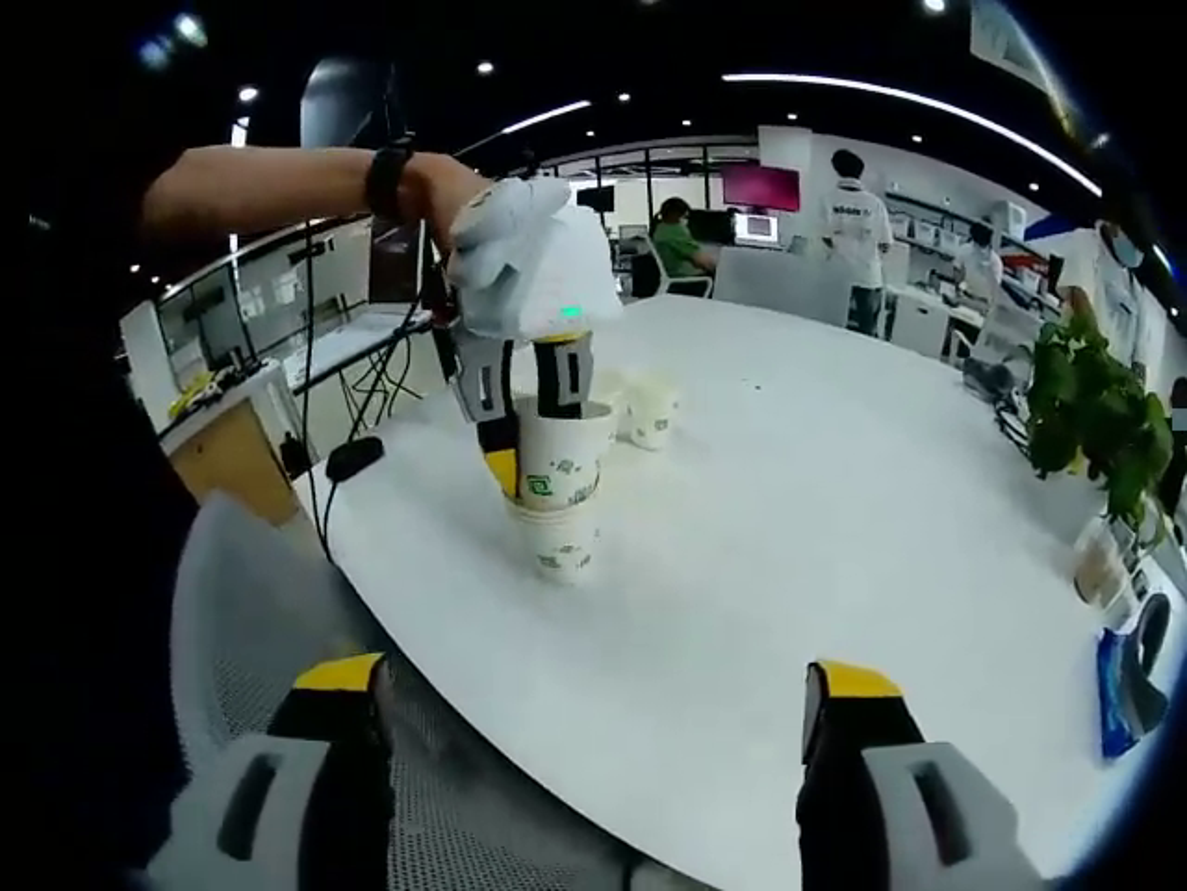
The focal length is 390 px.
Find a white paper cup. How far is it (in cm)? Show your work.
Position in the image: (562, 450)
Endpoints: (520, 453), (603, 453)
Span in the image = 603 - 520 = 83 px
True span ≈ 5.6 cm
Depth = focal length * true span / span in the image = 390 * 5.6 / 83 = 26.3 cm
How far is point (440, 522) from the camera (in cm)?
39.7
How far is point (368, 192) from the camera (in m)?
0.17
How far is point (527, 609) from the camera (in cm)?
30.6
